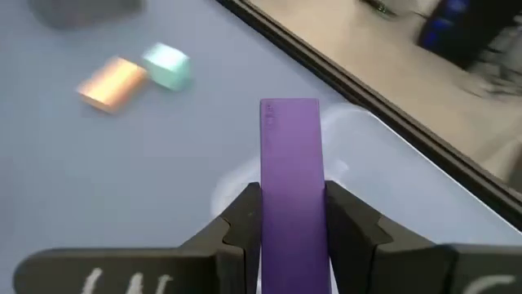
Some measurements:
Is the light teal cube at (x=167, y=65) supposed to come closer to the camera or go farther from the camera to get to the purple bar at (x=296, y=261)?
closer
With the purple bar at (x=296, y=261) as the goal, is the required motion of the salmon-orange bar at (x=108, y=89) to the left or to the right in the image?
right
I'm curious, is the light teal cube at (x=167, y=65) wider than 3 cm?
yes
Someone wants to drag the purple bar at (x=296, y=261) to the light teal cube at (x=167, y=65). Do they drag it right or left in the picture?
left
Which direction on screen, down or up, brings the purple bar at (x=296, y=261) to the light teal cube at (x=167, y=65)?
up
